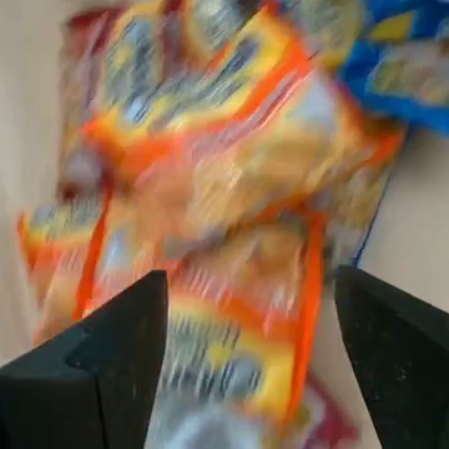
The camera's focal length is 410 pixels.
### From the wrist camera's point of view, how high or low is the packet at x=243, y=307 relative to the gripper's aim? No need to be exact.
6 cm down

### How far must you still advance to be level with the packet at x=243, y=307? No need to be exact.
9 cm

